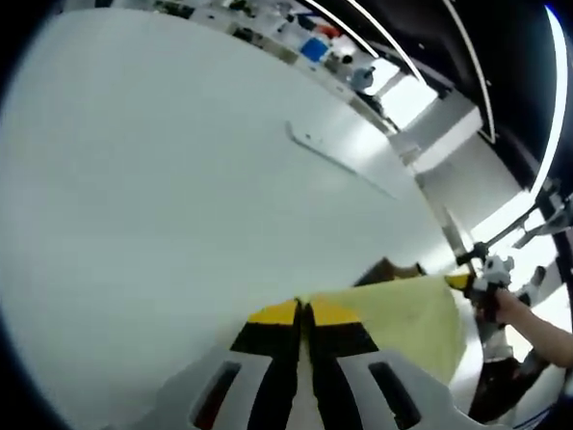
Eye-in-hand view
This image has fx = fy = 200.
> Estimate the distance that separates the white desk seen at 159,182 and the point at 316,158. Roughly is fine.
20 cm
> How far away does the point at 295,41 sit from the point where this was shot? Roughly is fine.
152 cm
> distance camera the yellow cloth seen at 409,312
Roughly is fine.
17 cm
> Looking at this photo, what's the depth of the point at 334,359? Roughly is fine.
6 cm
